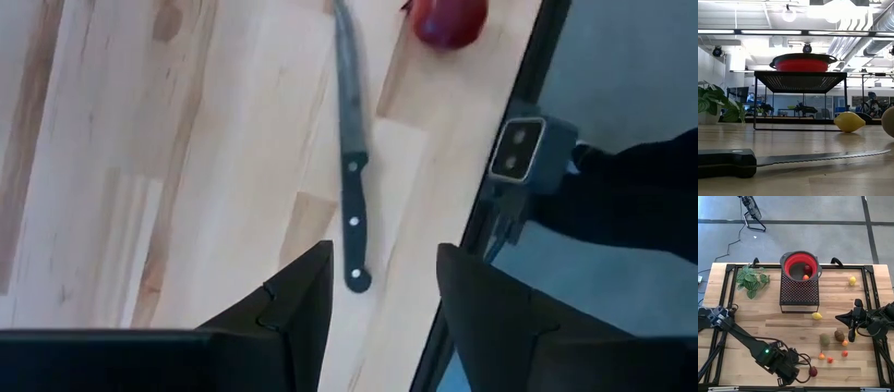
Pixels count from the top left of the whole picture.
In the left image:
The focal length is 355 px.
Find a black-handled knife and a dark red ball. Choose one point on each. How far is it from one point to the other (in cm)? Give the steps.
Black-handled knife: at (351, 207), depth ≈ 25.9 cm
Dark red ball: at (448, 17), depth ≈ 21.8 cm
Offset in the image plane ≈ 13.4 cm
Depth offset = 25.9 - 21.8 = 4.1 cm
Total distance = sqrt(offset in the image plane^2 + depth offset^2) = sqrt(13.4^2 + 4.1^2) = 14.0 cm
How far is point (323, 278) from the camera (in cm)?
8.4
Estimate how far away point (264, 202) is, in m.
0.26
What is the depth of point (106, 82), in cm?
24.1
